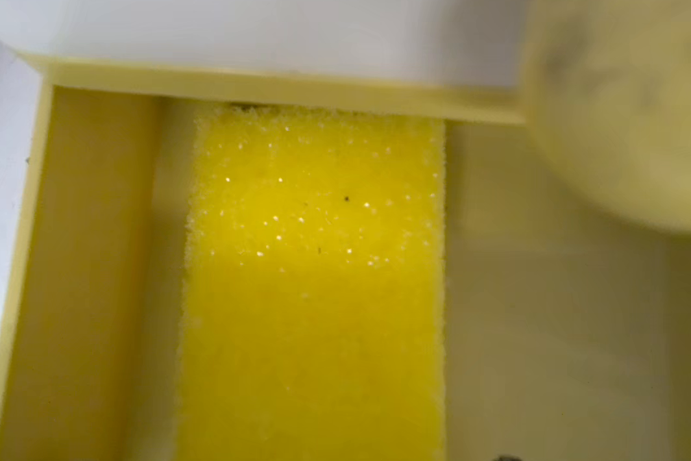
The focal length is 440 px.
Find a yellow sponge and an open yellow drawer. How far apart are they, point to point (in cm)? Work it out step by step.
Yellow sponge: at (315, 341), depth: about 11.3 cm
Open yellow drawer: at (72, 260), depth: about 10.4 cm
Difference across the image: about 6.2 cm
Depth difference = 11.3 - 10.4 = 0.9 cm
Total distance = sqrt(difference across the image^2 + depth difference^2) = sqrt(6.2^2 + 0.9^2) = 6.3 cm
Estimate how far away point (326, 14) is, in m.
0.06
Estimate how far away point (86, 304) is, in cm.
11.0
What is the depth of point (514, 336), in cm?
13.0
